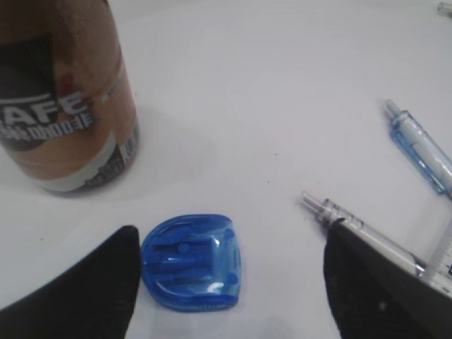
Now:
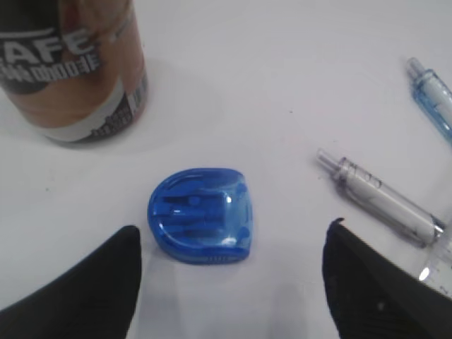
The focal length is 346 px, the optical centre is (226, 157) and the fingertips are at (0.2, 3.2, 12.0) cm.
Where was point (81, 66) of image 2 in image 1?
[75, 124]
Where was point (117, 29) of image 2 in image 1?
[109, 89]
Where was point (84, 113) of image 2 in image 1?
[78, 165]
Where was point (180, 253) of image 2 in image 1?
[171, 302]
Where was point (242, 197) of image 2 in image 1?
[230, 242]
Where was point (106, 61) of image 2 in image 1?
[99, 118]
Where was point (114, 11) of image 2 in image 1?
[106, 74]
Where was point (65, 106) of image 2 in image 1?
[60, 160]
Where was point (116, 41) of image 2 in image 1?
[108, 99]
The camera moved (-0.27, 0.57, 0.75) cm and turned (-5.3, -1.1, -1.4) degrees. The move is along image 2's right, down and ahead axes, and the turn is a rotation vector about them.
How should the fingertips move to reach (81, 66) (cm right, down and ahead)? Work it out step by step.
In image 1: (75, 124)
Lens distortion: small
Corrected for the turn = (75, 124) rotated by (5.3, 1.1, 1.4) degrees = (82, 88)
Shift in y = 88 - 66 = 22 px
Pixels from centre = 88 - 157 = -69 px
Depth = (focal length × move down - pixels from centre × move ahead) / shift = (346 × 0.57 - (-69) × 0.75) / 22 = (197.22 - (-51.75)) / 22 = 248.97 / 22 = 11.3 cm
Right of the camera = (x - centre x) × depth / focal length = (81 - 226) × 11.3 / 346 = -4.7 cm
Down from the camera = (y - centre y) × depth / focal length = (66 - 157) × 11.3 / 346 = -3.0 cm
Offset = (right, down, depth) - fingertips = (-4.7, -3.0, 11.3) - (0.2, 3.2, 12.0) = (-4.9, -6.2, -0.7) cm
Is that point where the fingertips would close? no
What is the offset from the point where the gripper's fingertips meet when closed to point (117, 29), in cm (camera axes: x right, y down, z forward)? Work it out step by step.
In image 1: (109, 89)
Lens distortion: small
Corrected for the turn = (109, 89) rotated by (5.3, 1.1, 1.4) degrees = (116, 53)
Shift in y = 53 - 29 = 24 px
Pixels from centre = 53 - 157 = -104 px
Depth = (focal length × move down - pixels from centre × move ahead) / shift = (346 × 0.57 - (-104) × 0.75) / 24 = (197.22 - (-78)) / 24 = 275.22 / 24 = 11.5 cm
Right of the camera = (x - centre x) × depth / focal length = (117 - 226) × 11.5 / 346 = -3.6 cm
Down from the camera = (y - centre y) × depth / focal length = (29 - 157) × 11.5 / 346 = -4.3 cm
Offset = (right, down, depth) - fingertips = (-3.6, -4.3, 11.5) - (0.2, 3.2, 12.0) = (-3.8, -7.5, -0.5) cm
Is that point where the fingertips would close? no
